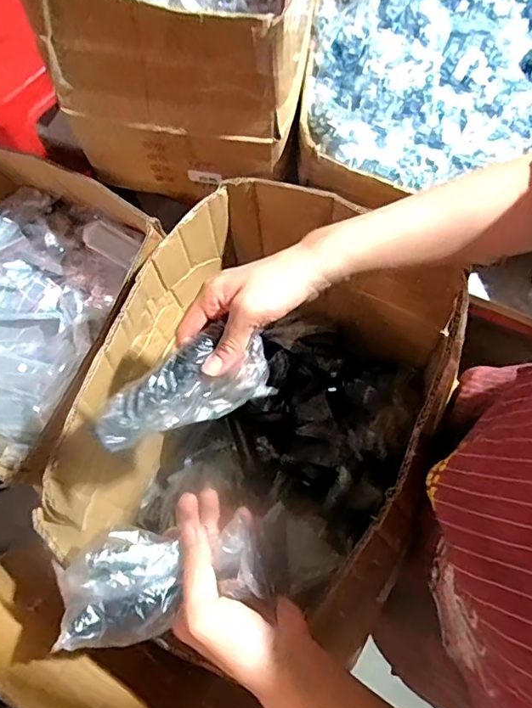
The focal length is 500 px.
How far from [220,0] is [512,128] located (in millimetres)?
346

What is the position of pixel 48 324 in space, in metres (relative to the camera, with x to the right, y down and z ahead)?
(-0.306, -0.041, 0.695)

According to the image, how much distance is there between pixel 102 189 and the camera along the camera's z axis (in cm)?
58.6

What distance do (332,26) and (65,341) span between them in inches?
20.01

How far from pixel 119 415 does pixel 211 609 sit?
0.510ft

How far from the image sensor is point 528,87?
1.843ft

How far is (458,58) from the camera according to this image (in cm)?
56.8

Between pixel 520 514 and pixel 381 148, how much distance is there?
41.1cm

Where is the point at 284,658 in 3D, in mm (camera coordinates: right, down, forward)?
(12, 203, 333)

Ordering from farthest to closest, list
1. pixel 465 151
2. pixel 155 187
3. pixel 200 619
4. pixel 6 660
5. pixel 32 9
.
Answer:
pixel 155 187 → pixel 465 151 → pixel 32 9 → pixel 6 660 → pixel 200 619

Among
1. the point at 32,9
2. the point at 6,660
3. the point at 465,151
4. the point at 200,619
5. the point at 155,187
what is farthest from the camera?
the point at 155,187

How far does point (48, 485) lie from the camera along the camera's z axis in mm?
430

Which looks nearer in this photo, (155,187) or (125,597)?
(125,597)

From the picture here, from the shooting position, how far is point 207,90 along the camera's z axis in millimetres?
478

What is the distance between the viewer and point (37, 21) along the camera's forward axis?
1.480 ft

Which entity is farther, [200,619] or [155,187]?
[155,187]

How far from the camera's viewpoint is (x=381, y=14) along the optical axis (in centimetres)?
56.8

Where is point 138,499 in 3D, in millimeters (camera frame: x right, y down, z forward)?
(-176, 201, 685)

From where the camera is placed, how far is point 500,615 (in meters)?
0.256

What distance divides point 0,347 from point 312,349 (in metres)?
0.433

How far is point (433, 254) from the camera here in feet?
1.330

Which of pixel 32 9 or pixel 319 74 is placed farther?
pixel 319 74

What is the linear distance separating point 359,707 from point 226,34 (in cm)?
53.2
